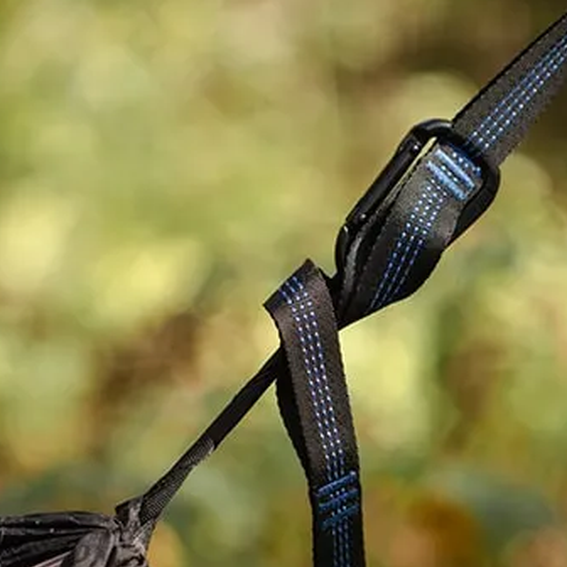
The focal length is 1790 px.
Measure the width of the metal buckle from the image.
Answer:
Approximately 44 millimetres.
